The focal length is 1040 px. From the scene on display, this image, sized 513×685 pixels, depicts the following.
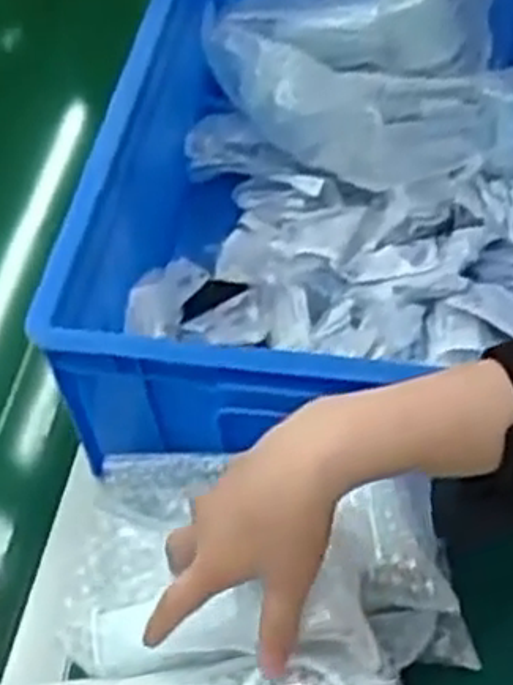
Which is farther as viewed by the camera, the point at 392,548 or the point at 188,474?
the point at 188,474

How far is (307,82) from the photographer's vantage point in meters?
0.808

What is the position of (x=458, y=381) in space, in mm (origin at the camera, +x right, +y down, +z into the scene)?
(87, 17, 451)

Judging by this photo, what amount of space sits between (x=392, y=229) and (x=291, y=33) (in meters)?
0.178

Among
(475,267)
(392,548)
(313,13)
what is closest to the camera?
(392,548)

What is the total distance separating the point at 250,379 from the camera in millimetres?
589

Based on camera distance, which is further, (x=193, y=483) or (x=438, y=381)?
(x=193, y=483)

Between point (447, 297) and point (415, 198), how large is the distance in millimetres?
102

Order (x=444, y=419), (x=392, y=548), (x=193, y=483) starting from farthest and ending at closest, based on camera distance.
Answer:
(x=193, y=483) → (x=392, y=548) → (x=444, y=419)

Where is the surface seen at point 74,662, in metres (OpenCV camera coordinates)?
(-0.105, 0.184, 0.584)

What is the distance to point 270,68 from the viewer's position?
2.655 feet

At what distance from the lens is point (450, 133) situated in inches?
31.81

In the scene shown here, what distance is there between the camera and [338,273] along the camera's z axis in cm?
79.6

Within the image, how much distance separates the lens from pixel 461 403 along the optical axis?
0.441 m

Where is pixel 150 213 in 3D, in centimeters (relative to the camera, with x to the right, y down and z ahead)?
(-8.1, -9.8, 82.1)

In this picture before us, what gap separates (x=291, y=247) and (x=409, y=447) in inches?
15.63

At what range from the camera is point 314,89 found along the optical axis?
80.8cm

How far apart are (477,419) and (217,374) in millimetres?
195

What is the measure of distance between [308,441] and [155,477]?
0.204 m

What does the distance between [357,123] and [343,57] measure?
0.077 meters

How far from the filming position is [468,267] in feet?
2.479

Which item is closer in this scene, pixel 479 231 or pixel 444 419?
pixel 444 419

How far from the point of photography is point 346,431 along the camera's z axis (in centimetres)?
44.5
